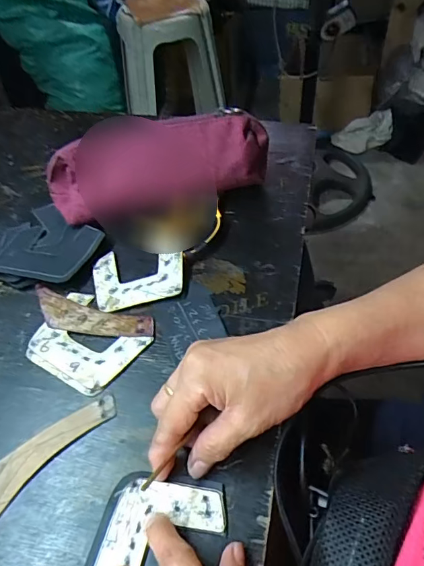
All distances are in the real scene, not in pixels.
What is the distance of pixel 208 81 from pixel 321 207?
2.183 feet

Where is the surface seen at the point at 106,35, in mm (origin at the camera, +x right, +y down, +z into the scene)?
(-415, -975, 1763)

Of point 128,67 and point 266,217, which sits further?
point 128,67

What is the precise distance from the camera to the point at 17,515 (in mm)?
300

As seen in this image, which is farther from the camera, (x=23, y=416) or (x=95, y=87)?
(x=95, y=87)

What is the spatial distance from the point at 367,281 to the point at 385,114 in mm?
715

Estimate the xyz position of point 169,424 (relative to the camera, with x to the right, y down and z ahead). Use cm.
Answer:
(-2.7, 9.0, 28.5)

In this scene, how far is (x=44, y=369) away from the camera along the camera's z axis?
37.0cm

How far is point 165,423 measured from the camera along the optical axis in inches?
11.26

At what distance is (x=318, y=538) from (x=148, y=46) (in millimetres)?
1452

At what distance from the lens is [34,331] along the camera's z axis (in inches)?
15.59

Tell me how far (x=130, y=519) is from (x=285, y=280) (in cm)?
23.0

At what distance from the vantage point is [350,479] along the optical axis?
322mm

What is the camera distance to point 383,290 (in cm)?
31.4

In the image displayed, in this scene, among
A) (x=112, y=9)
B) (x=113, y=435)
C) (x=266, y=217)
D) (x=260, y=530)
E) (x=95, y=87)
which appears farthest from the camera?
(x=112, y=9)

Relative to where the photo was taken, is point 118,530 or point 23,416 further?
point 23,416

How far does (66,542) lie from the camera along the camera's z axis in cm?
28.9

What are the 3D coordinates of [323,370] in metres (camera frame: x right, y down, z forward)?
(0.069, 0.054, 0.279)

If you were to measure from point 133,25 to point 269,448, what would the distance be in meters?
1.387

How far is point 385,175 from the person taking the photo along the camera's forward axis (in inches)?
63.28

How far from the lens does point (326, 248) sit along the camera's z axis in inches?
57.42

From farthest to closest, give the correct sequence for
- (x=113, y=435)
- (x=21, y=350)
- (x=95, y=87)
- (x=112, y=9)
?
(x=112, y=9)
(x=95, y=87)
(x=21, y=350)
(x=113, y=435)

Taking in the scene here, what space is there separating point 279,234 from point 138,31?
1192mm
